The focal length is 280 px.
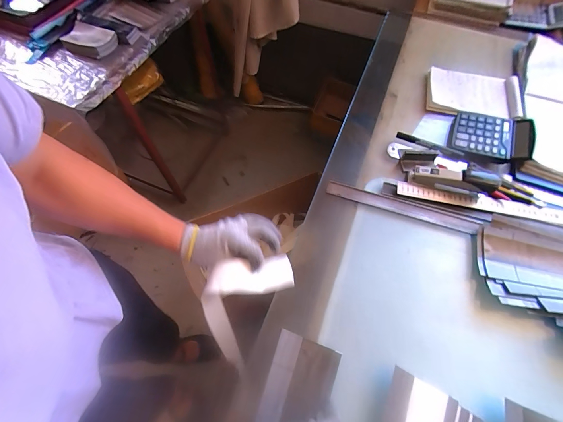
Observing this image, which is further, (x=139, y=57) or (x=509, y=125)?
(x=139, y=57)

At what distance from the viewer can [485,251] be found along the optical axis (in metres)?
0.51

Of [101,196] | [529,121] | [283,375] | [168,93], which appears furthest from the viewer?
[168,93]

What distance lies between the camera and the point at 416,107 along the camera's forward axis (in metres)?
0.70

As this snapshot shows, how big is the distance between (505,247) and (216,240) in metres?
0.51

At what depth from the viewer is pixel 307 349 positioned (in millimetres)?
430

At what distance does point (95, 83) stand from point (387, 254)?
0.86 meters

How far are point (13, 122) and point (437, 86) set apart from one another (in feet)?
2.72

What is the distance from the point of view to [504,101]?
71.7 cm

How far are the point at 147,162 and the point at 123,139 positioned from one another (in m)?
0.17

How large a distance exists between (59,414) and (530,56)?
123.6 centimetres

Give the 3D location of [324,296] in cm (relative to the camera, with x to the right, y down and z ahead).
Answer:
(7.4, 14.9, 49.2)

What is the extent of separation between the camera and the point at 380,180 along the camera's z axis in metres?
0.59

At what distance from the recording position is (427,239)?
1.743 feet

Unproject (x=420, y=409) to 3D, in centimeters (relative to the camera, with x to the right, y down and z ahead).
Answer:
(19.3, 27.7, 39.5)

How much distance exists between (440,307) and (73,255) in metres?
0.60

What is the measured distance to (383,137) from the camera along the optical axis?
64.9cm

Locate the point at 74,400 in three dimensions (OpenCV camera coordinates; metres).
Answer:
(-0.240, 0.220, 0.329)

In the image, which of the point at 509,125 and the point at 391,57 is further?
the point at 391,57

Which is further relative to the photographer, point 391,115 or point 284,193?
point 284,193

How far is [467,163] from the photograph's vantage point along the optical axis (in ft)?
1.97

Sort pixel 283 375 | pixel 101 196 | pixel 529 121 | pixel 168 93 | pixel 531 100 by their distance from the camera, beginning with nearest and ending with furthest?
1. pixel 101 196
2. pixel 283 375
3. pixel 529 121
4. pixel 531 100
5. pixel 168 93

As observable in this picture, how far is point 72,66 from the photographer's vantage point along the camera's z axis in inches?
31.84
